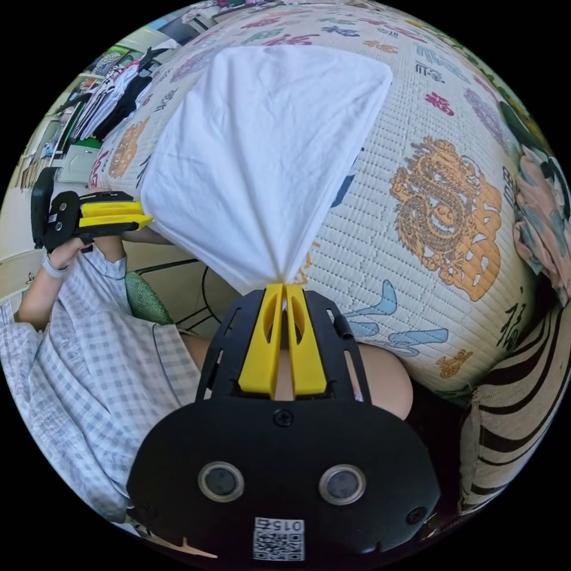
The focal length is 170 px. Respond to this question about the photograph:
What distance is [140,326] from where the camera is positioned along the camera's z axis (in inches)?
7.96

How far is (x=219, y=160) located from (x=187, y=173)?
0.059 meters

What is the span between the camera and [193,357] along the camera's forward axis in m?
0.190

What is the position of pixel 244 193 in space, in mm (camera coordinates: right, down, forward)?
(-47, -107, 163)

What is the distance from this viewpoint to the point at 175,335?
21.1 centimetres

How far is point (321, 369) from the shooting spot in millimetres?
64

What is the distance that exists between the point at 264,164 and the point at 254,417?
206mm

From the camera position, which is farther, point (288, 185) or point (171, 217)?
point (171, 217)

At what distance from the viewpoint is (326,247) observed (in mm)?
163

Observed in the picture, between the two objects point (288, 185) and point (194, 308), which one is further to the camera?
point (194, 308)

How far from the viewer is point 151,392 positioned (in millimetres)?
131

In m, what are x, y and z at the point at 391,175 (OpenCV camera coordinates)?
(0.107, -0.118, 0.128)

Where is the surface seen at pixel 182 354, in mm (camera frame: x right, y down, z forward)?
(-139, 86, 187)

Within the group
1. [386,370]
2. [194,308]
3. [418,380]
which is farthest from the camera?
[194,308]

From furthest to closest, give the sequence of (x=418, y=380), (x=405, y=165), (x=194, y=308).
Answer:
(x=194, y=308) → (x=418, y=380) → (x=405, y=165)

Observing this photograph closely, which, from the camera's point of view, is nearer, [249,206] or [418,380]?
[249,206]

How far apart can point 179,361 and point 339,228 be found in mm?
245

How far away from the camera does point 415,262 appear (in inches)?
5.50

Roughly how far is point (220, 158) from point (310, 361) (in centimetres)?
23.5

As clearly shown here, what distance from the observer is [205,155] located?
0.542ft

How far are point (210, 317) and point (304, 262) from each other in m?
0.797

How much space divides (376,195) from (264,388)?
18.4 centimetres

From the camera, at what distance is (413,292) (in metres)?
0.146
